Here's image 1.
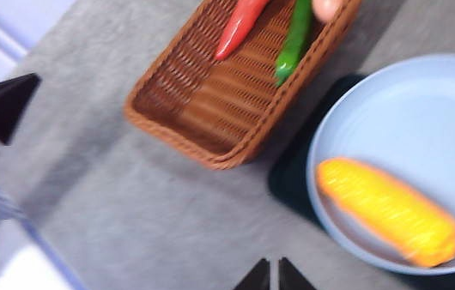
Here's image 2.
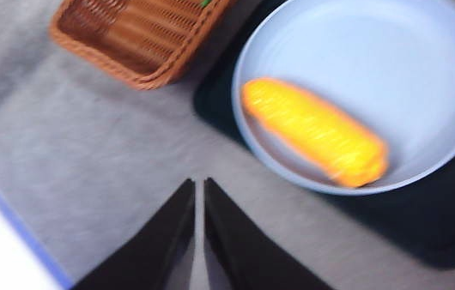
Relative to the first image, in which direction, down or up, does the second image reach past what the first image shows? Down.
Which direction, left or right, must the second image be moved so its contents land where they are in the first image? Right.
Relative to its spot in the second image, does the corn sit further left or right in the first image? Right.
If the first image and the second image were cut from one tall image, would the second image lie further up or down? Down.
